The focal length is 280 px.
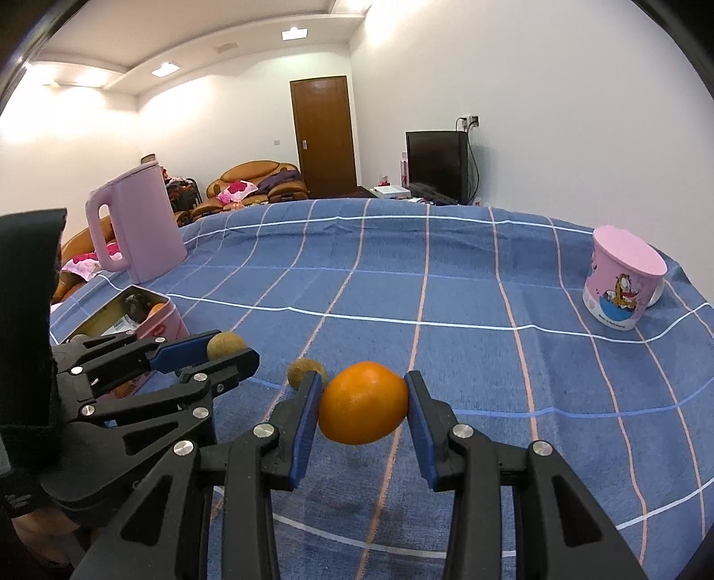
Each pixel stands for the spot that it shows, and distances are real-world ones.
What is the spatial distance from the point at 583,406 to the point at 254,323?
0.304m

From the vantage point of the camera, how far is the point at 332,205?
1.298ft

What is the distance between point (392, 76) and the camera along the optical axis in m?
1.987

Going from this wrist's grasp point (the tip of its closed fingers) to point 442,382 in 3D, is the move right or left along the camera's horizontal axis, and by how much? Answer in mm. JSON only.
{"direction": "right", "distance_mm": 58}

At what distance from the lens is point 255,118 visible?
319.9cm

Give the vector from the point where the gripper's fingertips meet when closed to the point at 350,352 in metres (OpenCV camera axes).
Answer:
(-0.009, 0.000, 0.093)

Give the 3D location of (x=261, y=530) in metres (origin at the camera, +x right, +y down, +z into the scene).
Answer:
(-0.021, 0.048, 0.041)

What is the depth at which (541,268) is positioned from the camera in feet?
0.946

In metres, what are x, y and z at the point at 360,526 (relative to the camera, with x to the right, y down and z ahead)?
(0.000, 0.114, 0.109)

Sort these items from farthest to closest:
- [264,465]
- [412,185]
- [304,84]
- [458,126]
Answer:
[304,84]
[412,185]
[458,126]
[264,465]

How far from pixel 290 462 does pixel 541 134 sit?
136.2 centimetres

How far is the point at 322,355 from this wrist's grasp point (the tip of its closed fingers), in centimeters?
9.7

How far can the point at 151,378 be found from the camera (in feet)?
0.670

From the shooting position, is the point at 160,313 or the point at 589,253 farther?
the point at 589,253

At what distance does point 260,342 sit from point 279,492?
142mm

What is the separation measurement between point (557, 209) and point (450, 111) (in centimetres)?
106.1

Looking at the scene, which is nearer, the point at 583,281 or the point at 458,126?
the point at 583,281

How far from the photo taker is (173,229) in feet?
1.411

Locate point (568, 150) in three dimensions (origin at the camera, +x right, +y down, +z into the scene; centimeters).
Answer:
(82.9, -62.3, 71.5)

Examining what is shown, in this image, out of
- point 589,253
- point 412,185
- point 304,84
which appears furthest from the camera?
point 304,84

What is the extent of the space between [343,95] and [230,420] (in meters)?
4.647

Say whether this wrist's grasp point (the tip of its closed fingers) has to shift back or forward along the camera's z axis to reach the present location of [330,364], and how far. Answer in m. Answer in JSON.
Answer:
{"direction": "forward", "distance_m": 0.083}

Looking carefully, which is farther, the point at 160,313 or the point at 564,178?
the point at 564,178

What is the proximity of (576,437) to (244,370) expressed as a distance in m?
0.220

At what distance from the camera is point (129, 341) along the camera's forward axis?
5.08 inches

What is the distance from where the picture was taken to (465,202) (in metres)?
1.436

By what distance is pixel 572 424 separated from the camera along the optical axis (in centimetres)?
13.2
